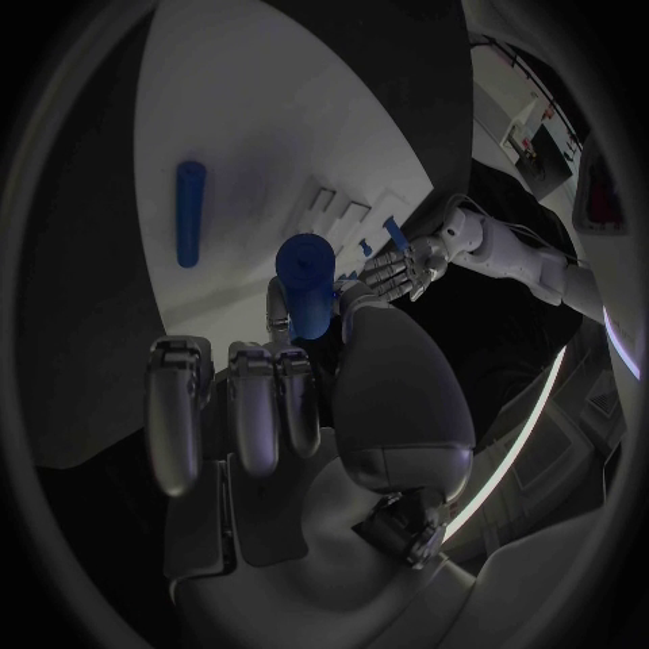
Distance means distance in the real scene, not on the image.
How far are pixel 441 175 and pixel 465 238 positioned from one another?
0.139 m

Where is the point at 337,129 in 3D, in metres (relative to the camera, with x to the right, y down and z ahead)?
(0.011, -0.101, 0.092)

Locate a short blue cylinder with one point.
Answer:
(303, 284)

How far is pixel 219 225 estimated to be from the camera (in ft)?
0.330

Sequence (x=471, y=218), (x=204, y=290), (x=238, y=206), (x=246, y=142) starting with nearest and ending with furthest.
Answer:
1. (x=246, y=142)
2. (x=238, y=206)
3. (x=204, y=290)
4. (x=471, y=218)

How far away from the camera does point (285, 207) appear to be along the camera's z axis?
0.126 meters

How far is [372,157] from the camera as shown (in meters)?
0.128

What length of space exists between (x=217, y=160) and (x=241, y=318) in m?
0.169

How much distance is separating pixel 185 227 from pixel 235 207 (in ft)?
0.121

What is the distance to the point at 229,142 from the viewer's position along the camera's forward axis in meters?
0.065

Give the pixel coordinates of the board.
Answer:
[258, 122]

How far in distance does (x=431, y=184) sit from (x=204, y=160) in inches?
13.22

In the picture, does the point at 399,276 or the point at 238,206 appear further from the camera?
the point at 399,276

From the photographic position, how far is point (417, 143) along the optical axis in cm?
14.2

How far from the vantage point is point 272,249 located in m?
0.156

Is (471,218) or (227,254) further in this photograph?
(471,218)

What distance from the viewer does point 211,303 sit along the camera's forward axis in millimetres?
159

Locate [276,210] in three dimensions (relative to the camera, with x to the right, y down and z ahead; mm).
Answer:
(-32, -67, 122)

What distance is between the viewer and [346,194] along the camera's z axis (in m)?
0.151
